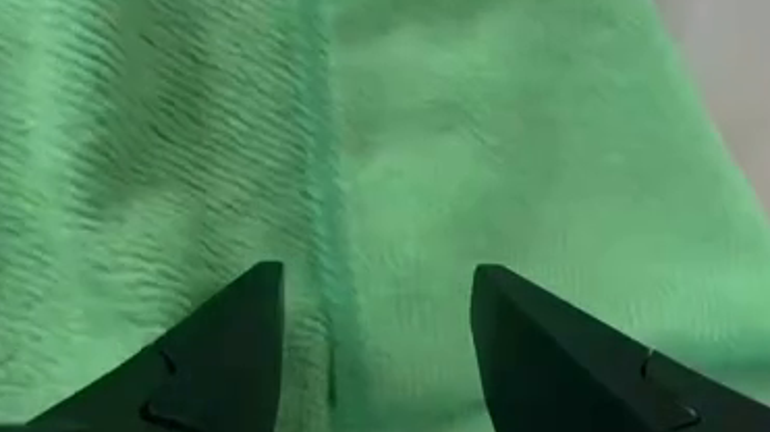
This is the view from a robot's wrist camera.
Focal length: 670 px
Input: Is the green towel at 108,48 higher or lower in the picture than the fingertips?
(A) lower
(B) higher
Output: B
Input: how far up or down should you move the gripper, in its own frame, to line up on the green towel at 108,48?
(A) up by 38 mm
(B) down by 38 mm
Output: A
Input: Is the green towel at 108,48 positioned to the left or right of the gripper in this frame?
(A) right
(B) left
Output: B
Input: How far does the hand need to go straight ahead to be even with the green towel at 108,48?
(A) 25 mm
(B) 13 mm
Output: B
